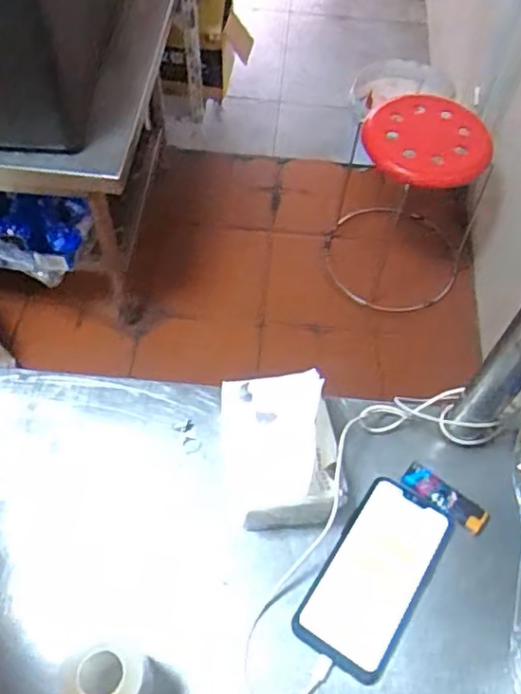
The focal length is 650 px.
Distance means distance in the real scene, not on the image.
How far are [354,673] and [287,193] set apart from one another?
1.616 metres

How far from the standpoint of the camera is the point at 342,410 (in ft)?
2.089

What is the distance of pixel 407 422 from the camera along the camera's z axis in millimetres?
625

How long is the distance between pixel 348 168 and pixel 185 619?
1.710 m

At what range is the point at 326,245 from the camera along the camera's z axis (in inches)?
73.16

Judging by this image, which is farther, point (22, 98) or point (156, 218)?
point (156, 218)

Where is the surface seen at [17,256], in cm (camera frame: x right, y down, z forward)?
(-53.3, -19.9, 143.3)

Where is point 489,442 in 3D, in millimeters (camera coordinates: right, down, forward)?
(217, 90, 615)

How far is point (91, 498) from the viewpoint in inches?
23.35

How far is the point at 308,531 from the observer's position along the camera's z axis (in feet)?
1.836

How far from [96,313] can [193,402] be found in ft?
3.613

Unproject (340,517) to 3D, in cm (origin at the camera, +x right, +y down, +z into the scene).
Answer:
(7.1, 15.1, 57.6)

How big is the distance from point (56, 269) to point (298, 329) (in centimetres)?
60.8

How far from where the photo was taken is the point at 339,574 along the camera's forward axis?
0.550 m

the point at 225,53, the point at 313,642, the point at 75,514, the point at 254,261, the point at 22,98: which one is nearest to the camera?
the point at 313,642

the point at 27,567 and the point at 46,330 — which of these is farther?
the point at 46,330

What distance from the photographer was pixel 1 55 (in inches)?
40.01

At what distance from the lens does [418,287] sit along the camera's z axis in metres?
1.772

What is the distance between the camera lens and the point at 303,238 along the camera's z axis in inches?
73.66

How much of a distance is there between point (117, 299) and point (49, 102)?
2.045ft

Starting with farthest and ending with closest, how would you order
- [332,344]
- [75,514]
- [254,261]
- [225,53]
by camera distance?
[225,53]
[254,261]
[332,344]
[75,514]

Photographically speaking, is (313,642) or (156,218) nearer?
(313,642)

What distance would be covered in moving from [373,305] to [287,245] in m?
0.310
